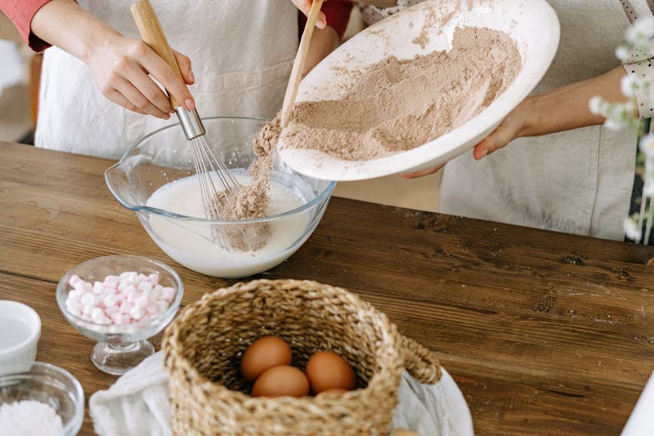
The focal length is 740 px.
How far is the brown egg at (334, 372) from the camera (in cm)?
79.7
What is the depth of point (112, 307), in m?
0.933
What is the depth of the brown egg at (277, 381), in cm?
77.6
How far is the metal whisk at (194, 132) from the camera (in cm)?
111.8
